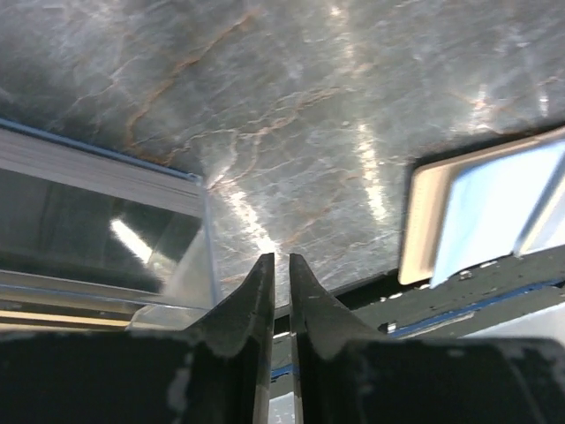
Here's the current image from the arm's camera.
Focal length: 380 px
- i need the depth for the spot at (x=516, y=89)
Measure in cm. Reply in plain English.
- Looks like 15.6 cm.
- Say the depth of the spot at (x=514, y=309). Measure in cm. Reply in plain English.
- Depth: 32.1 cm.
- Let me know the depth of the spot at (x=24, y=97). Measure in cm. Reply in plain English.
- I'd estimate 12.1 cm.
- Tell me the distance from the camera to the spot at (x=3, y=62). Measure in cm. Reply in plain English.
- I'd say 11.2 cm.
